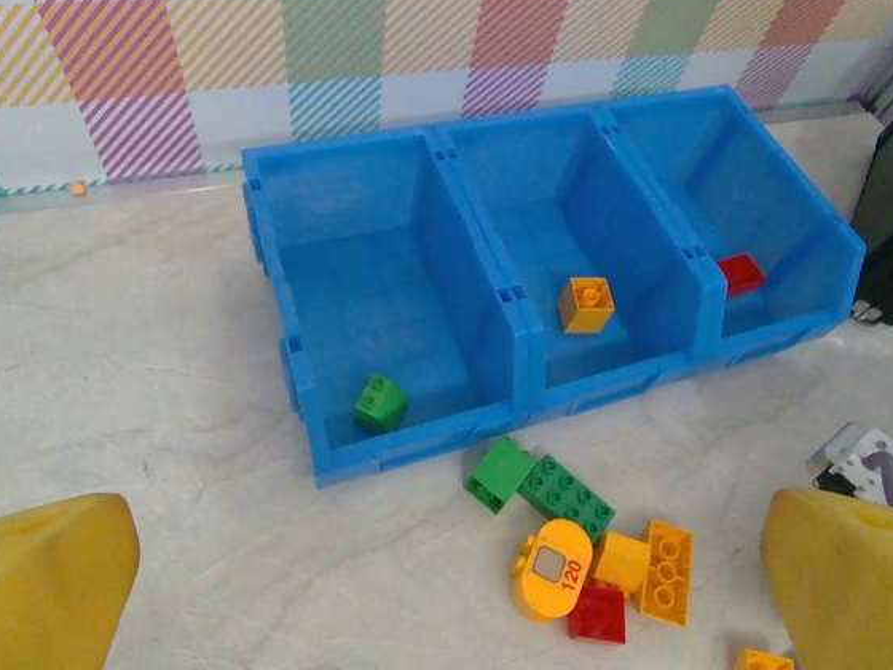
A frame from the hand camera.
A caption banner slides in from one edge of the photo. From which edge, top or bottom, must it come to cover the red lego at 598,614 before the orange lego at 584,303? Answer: bottom
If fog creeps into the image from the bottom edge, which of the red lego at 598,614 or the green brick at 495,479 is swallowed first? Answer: the red lego
